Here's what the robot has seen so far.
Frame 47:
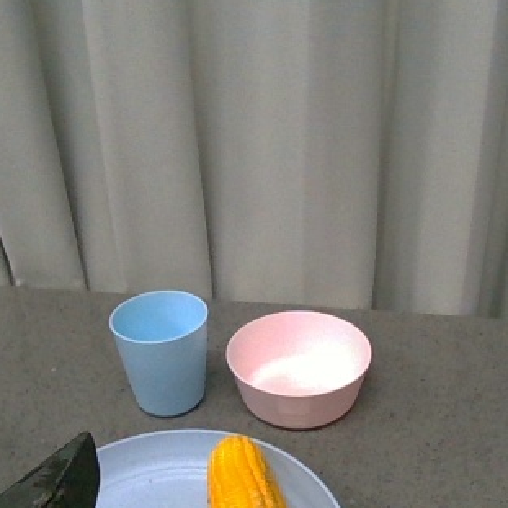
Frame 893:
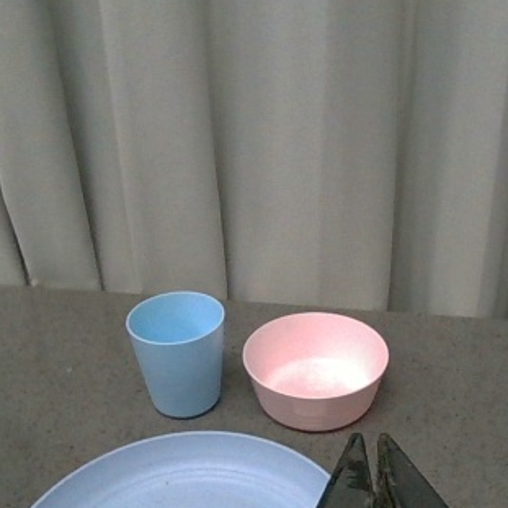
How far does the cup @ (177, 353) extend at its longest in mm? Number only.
104
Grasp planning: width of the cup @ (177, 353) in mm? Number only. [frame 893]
68
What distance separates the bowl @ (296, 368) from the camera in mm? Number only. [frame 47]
586
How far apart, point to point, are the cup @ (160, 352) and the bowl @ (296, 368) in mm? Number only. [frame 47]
142
